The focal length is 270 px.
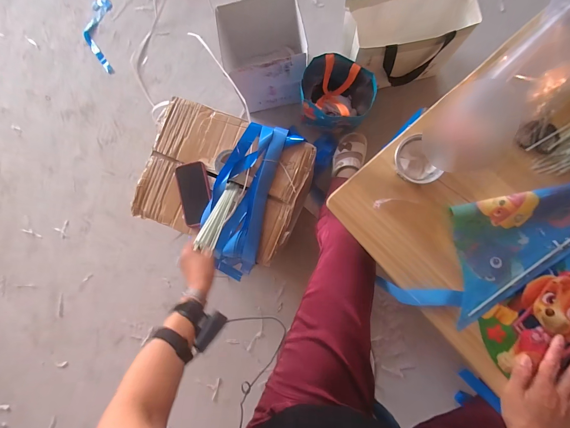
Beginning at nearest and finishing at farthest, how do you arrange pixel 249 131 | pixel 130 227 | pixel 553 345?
pixel 553 345 → pixel 249 131 → pixel 130 227

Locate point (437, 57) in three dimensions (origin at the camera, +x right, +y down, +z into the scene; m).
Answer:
(0.514, -0.528, 0.917)

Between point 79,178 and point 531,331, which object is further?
point 79,178

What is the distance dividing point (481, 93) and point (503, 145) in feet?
0.33

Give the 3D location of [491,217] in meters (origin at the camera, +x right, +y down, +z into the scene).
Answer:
(0.354, 0.005, 0.464)

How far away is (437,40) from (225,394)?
1.38 m

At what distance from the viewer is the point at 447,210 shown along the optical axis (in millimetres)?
469

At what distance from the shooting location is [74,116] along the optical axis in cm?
116.4

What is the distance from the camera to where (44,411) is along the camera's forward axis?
1.09 m

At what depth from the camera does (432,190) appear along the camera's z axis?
18.97 inches

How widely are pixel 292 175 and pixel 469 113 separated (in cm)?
39.5

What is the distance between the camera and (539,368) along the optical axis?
1.458ft

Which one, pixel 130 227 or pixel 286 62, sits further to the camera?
pixel 130 227

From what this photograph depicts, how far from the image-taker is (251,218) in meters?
0.69

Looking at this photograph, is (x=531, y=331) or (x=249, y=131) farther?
(x=249, y=131)

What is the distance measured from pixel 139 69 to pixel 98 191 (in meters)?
0.55

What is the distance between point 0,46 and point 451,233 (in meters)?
1.91

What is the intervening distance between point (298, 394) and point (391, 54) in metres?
0.90

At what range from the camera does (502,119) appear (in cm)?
46.8

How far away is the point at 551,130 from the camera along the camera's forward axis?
47.1 centimetres

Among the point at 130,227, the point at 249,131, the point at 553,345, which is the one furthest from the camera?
the point at 130,227

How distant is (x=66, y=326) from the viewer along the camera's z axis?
3.671 ft

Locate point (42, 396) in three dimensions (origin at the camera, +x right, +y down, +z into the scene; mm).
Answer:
(-987, 744, 1106)
